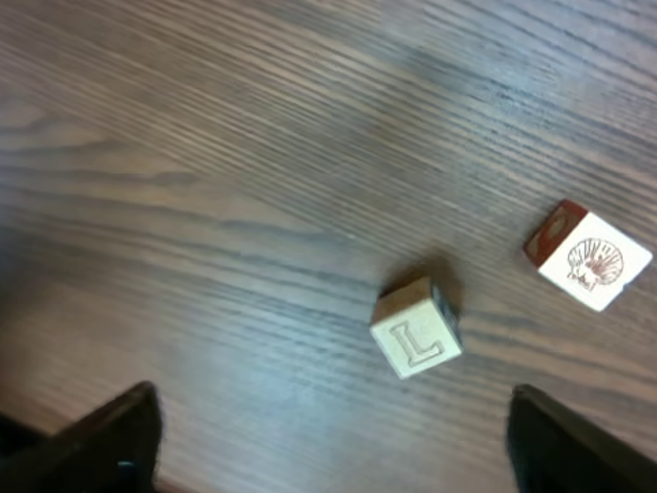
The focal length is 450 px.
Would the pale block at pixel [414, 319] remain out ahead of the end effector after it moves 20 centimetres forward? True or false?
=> false
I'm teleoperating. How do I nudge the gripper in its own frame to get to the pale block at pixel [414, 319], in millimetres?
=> The gripper should go 34 millimetres to the right, 36 millimetres down and 86 millimetres forward.
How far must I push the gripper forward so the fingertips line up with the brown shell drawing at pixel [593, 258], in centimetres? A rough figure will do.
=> Something like 8 centimetres.
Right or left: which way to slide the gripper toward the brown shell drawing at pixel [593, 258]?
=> Pretty sure it's right.
